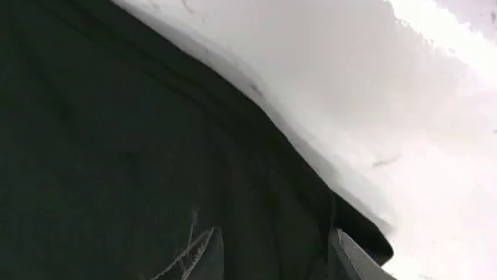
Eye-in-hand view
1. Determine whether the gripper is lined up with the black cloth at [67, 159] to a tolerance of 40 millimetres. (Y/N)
N
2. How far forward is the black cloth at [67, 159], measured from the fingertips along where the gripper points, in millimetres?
Approx. 53 millimetres
